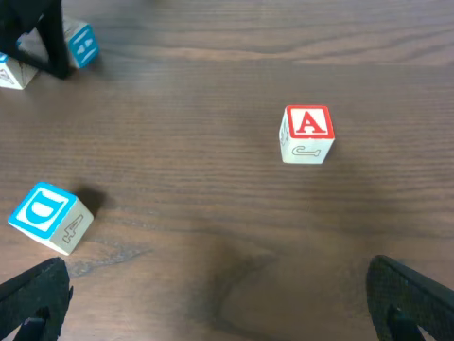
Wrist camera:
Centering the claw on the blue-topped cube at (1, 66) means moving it one hundred seventy-six millimetres to the left and forty-four millimetres up.
